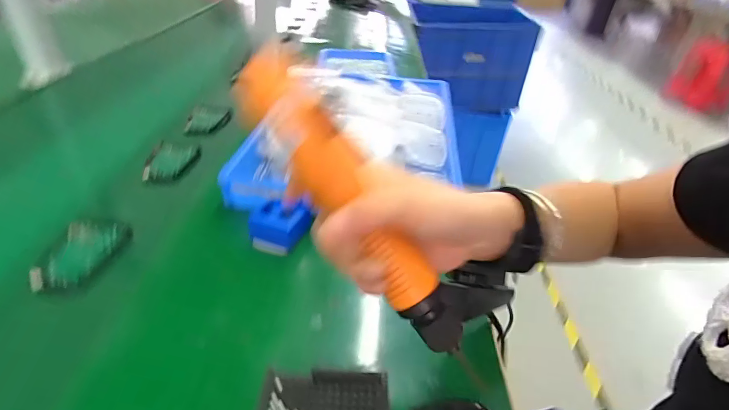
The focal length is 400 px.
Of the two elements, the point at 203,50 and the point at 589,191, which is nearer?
the point at 589,191

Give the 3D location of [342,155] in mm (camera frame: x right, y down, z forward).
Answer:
(-12, -28, 223)

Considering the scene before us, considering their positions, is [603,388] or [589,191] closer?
[589,191]

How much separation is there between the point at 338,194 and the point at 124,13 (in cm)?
171.9

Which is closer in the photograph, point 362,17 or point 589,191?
point 589,191

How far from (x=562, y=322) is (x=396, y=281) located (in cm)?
123.5

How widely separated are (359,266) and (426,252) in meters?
0.043

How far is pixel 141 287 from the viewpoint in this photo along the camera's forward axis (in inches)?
15.41

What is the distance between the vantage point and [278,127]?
20.9cm

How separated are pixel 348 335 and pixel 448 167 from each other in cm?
28.0

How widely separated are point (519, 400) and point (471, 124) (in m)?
1.255

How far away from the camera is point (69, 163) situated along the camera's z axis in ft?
2.843

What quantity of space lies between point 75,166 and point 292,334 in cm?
80.1

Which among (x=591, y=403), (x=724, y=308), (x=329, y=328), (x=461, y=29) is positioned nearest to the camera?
(x=724, y=308)

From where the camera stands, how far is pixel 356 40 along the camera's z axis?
1795 millimetres

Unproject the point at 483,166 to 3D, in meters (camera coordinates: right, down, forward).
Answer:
(0.658, -0.215, 2.197)

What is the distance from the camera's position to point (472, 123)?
6.433 feet

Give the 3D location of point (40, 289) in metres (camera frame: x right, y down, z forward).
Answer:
(-0.307, 0.080, 0.376)

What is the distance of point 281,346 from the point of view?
1.146 ft

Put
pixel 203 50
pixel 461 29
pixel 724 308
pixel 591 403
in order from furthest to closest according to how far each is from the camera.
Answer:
pixel 461 29, pixel 203 50, pixel 591 403, pixel 724 308

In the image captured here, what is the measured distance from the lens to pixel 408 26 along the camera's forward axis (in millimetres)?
1599

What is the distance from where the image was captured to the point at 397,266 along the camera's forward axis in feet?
0.770

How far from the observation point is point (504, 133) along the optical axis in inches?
79.64
